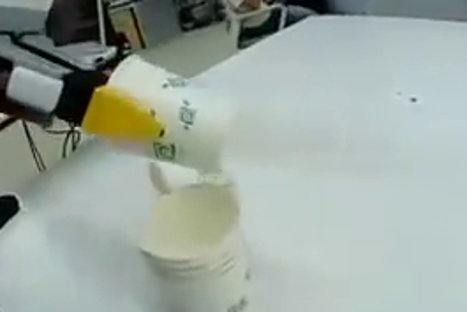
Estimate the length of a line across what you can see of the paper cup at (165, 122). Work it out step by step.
Physical size ~ 5.9 cm
Opposite edges: (150, 156), (184, 79)
Size in the image = sqrt((184 - 150)**2 + (156 - 79)**2) = 84 px
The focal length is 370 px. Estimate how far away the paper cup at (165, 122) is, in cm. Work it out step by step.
Depth = focal length * physical size / size in the image = 370 * 5.9 / 84 = 26.0 cm
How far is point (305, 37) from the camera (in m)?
0.971
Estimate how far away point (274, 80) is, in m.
0.733
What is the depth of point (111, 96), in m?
0.214
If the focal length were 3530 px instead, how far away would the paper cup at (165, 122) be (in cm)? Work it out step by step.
Depth = focal length * physical size / size in the image = 3530 * 5.9 / 84 = 247.9 cm
